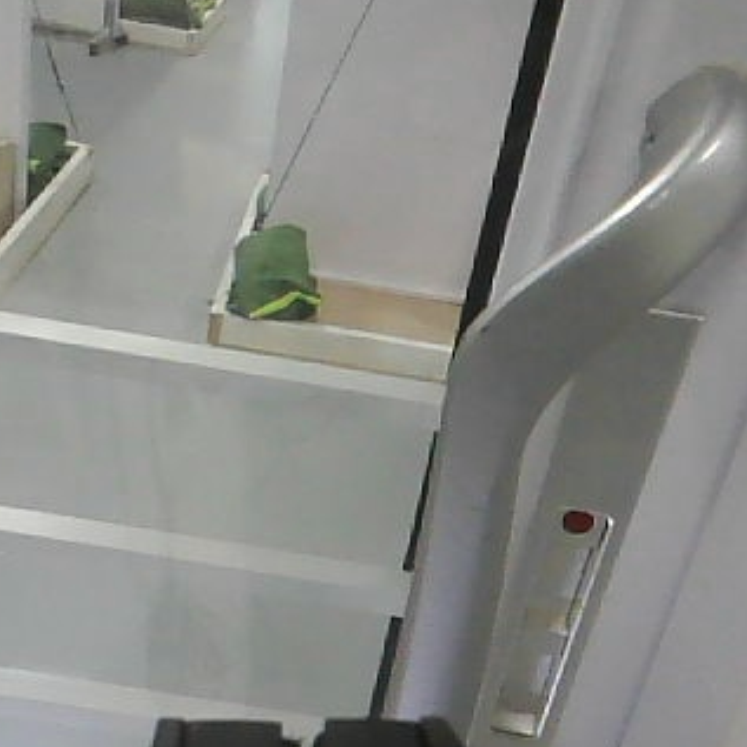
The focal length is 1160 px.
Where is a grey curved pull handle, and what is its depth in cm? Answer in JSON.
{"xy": [571, 307], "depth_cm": 26.6}
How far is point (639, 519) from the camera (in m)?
0.336
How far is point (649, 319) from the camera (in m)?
0.308
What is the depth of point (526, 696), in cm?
35.9
